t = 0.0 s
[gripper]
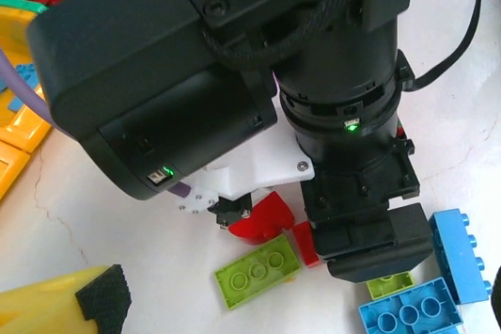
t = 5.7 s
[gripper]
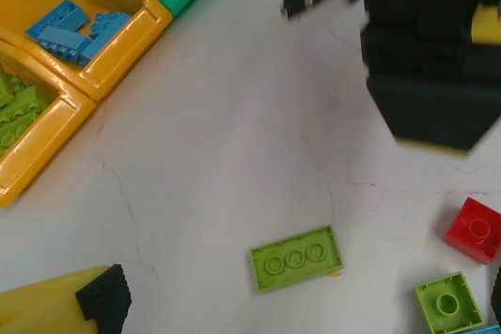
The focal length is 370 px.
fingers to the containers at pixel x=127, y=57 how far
approx. 35.0 centimetres

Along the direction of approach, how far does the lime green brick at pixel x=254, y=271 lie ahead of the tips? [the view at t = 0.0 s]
approx. 15.0 centimetres

